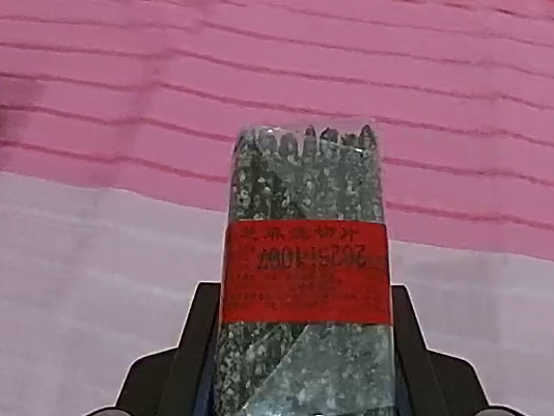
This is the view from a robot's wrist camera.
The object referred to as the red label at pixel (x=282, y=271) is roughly 2.5 cm long.
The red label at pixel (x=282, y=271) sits 9.7 cm from the camera.
